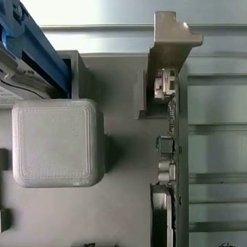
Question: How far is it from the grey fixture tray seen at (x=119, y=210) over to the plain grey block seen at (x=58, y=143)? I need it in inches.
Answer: 5.9

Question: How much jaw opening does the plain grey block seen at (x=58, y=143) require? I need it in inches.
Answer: 1.2

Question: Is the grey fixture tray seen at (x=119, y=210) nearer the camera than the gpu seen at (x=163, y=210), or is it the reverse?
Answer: gpu

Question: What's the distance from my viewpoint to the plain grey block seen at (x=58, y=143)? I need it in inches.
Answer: 3.7

